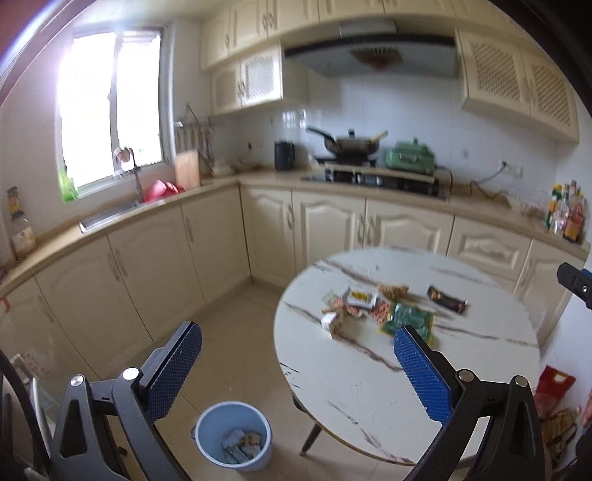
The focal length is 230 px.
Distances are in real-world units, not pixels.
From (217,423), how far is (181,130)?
5.955 ft

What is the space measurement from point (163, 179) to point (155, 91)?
0.760 meters

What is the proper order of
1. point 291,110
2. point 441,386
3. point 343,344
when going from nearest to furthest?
point 441,386 < point 343,344 < point 291,110

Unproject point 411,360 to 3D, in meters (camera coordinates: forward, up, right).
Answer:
(0.089, -0.046, 0.052)

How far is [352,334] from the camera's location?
0.318 meters

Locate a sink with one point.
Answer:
[111,217]

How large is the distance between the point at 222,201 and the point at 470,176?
1.497 m

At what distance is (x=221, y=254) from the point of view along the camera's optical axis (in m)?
1.400

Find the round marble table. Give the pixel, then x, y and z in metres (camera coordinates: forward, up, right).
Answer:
(370, 385), at (0.236, -0.148, 0.087)

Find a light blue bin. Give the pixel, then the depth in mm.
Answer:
[234, 436], 686 mm

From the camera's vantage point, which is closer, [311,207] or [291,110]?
[311,207]

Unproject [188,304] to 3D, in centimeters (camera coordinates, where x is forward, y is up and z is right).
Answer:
(126.0, -27.9, -60.8)

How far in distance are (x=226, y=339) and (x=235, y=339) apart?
5.5 centimetres

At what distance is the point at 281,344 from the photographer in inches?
12.10

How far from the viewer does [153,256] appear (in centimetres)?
101.5

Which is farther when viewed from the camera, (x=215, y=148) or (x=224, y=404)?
(x=215, y=148)

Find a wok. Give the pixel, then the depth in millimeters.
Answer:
(352, 144), 1090 millimeters

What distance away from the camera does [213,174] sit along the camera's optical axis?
5.497 feet

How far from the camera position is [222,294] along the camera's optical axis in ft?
4.865

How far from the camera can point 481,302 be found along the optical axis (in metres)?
0.341

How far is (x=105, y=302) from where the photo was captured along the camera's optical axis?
2.676 feet
